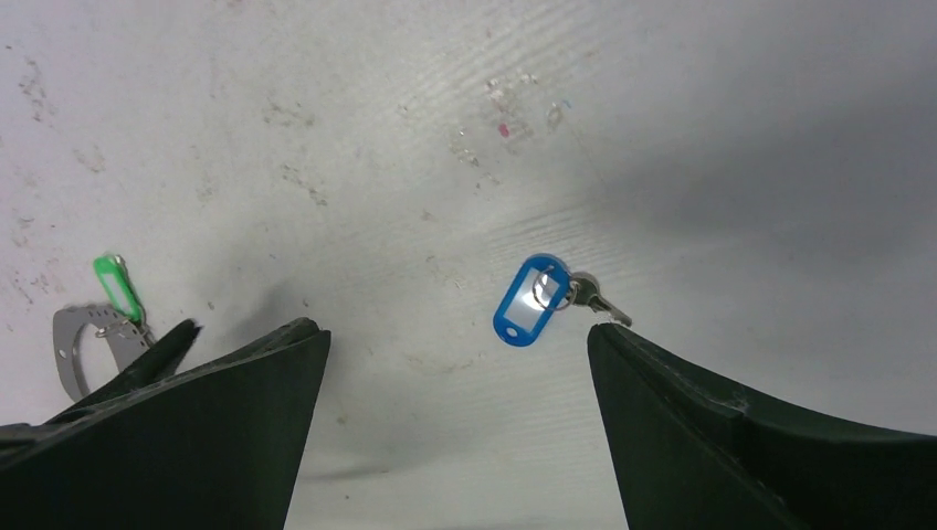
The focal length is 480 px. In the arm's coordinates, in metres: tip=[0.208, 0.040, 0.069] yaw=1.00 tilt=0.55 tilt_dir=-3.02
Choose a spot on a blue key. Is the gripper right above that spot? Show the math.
Blue key: at (534, 301)
Spot straight below the gripper: (515, 241)
Gap right in the image ≈ 0.011 m
Gap up in the image ≈ -0.028 m
Image right, in the arm's axes = (cos(yaw), sin(yaw)) = (cos(1.00), sin(1.00)) = (0.540, 0.841)
Image up, in the arm's axes = (-sin(yaw), cos(yaw)) = (-0.841, 0.540)
Move = gap right × image right + gap up × image up = 0.011 × (0.540, 0.841) + (-0.028) × (-0.841, 0.540) = (0.029, -0.006) m
New position = tip + move = (0.208, 0.040) + (0.029, -0.006) = (0.237, 0.034) m
Length of the move = √(0.029² + (-0.006)²) = 0.030 m
Lined up (within 0.02 m)? 0.030 ≥ 0.02, so no
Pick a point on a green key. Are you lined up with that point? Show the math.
Green key: at (113, 285)
Spot straight below the gripper: (515, 241)
Gap right in the image ≈ -0.275 m
Gap up in the image ≈ -0.074 m
Image right, in the arm's axes = (cos(yaw), sin(yaw)) = (cos(1.00), sin(1.00)) = (0.540, 0.841)
Image up, in the arm's axes = (-sin(yaw), cos(yaw)) = (-0.841, 0.540)
Move = gap right × image right + gap up × image up = -0.275 × (0.540, 0.841) + (-0.074) × (-0.841, 0.540) = (-0.086, -0.271) m
New position = tip + move = (0.208, 0.040) + (-0.086, -0.271) = (0.122, -0.231) m
Length of the move = √((-0.086)² + (-0.271)²) = 0.284 m
Lined up (within 0.02 m)? 0.284 ≥ 0.02, so no
